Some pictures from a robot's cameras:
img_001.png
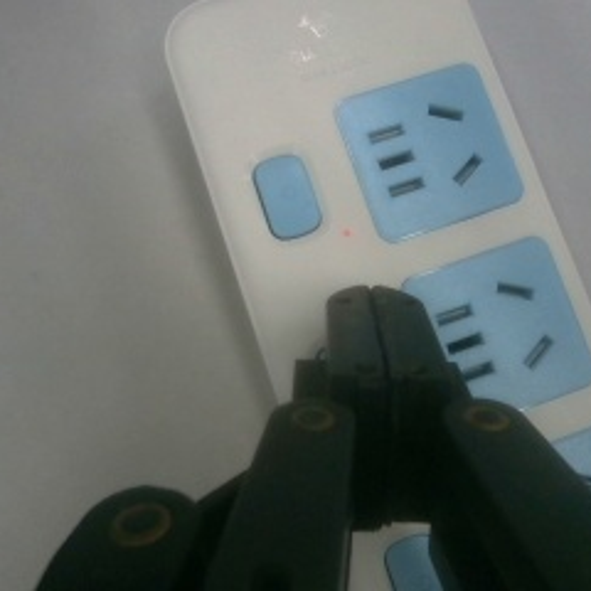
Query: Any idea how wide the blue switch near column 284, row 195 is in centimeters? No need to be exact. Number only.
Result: 1
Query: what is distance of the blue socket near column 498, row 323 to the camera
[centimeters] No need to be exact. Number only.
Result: 11
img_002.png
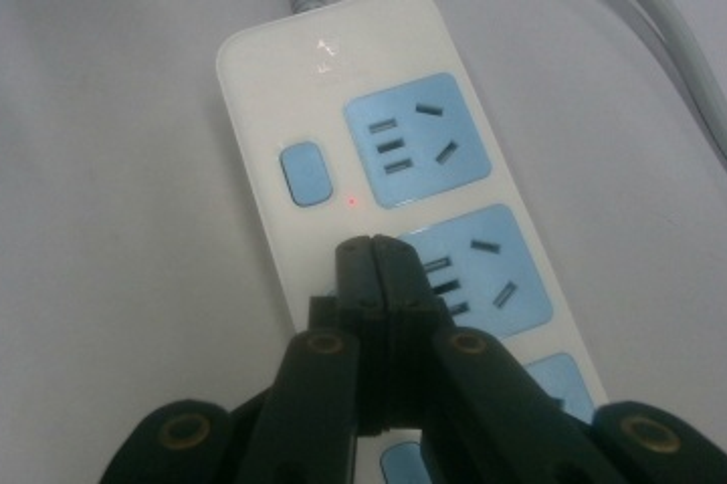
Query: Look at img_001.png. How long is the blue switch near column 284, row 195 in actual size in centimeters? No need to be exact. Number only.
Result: 2
